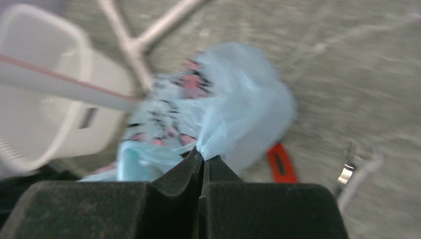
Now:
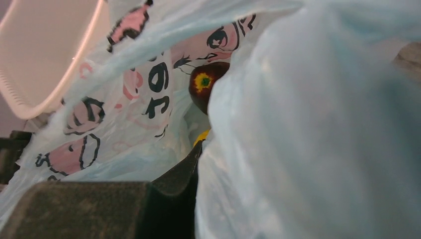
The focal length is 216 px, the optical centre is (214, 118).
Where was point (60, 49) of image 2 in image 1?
[35, 92]
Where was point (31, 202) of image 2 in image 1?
on the gripper
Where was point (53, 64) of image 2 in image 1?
[30, 108]
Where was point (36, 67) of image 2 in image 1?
[16, 114]
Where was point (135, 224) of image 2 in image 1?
on the gripper
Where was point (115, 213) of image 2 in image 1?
on the gripper
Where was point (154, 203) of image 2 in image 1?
on the gripper
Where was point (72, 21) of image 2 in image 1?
[45, 67]
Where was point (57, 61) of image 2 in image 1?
[33, 103]
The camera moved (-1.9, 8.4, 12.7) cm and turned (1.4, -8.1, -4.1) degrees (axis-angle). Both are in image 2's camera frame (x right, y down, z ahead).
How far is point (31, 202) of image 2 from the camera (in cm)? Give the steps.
Match in image 1: it moves with the camera, so can't triangulate
Depth ≈ 3.1 cm
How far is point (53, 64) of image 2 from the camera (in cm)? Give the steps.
Match in image 1: (30, 108)
Lens distortion: small
With the camera's turn undone = (30, 108) rotated by (-1.4, 8.1, 4.1) degrees = (78, 103)
Parallax in y = 103 − 64 = 39 px
Pixels from centre = 103 − 118 = -15 px
Depth = (focal length × move down − pixels from centre × move ahead) ÷ parallax = (216 × 8.4 − (-15) × 12.7) ÷ 39 = (1814.4 − (-190.5)) ÷ 39 = 2004.9 ÷ 39 = 51.4 cm
